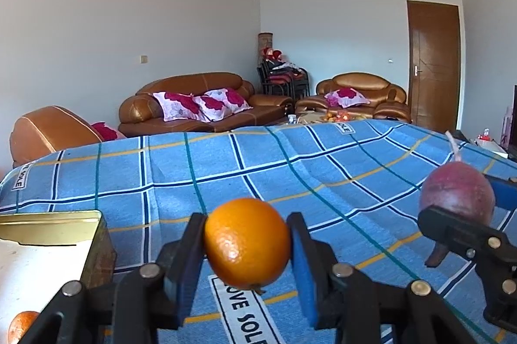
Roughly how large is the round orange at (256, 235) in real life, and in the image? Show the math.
Actual size ~ 3.5 cm
Endpoints: (213, 270), (281, 216)
Apparent size = sqrt((281 - 213)**2 + (270 - 216)**2) = 87 px
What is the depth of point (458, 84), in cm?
305.1
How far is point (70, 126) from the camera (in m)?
1.107
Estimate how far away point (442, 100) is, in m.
3.268
